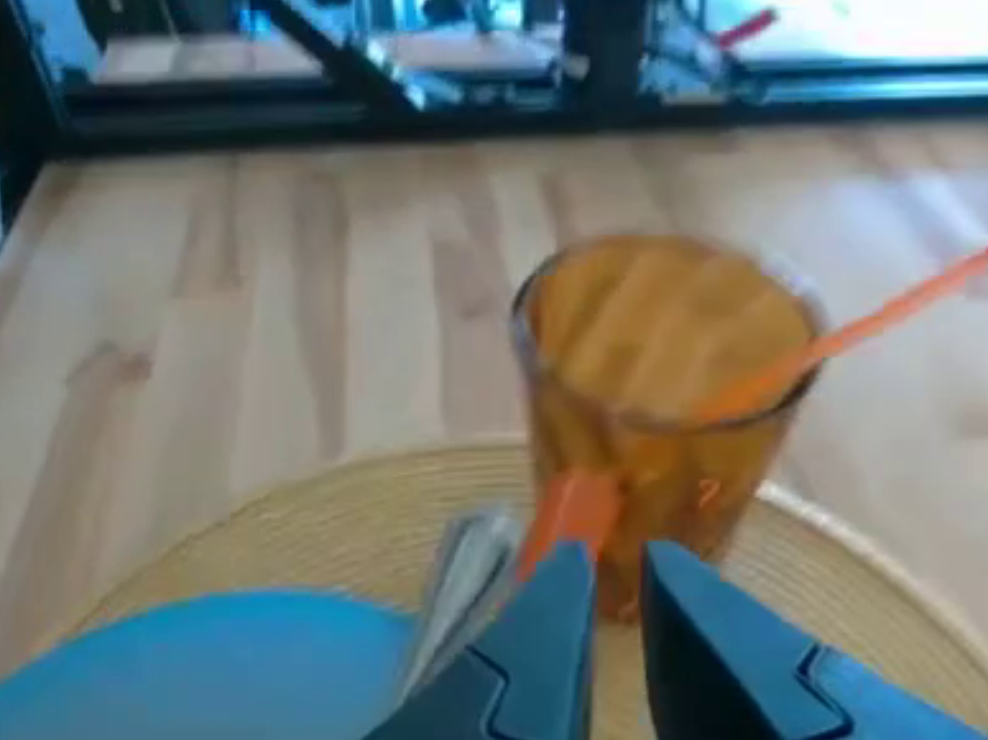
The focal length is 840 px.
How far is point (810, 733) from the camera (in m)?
0.062
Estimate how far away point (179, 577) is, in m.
0.300
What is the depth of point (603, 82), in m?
0.530
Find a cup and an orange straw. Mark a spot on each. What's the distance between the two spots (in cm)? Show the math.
Cup: pixel (654, 317), depth: about 26.5 cm
Orange straw: pixel (838, 343), depth: about 21.5 cm
Difference across the image: about 4.4 cm
Depth difference = 26.5 - 21.5 = 5.0 cm
Total distance = sqrt(difference across the image^2 + depth difference^2) = sqrt(4.4^2 + 5.0^2) = 6.7 cm
